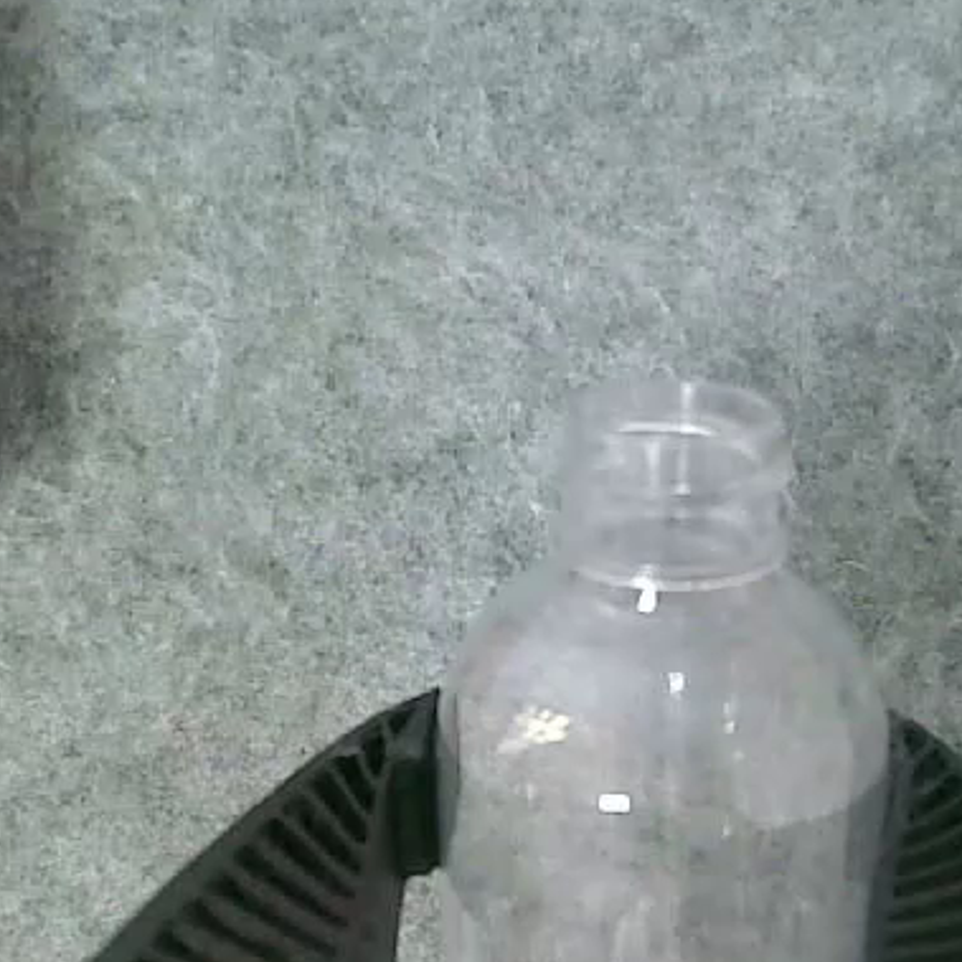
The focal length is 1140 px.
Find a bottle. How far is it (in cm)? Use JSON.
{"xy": [661, 714], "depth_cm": 11.9}
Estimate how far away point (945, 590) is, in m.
0.202
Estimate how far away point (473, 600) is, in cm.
20.5
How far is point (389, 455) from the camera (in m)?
0.210
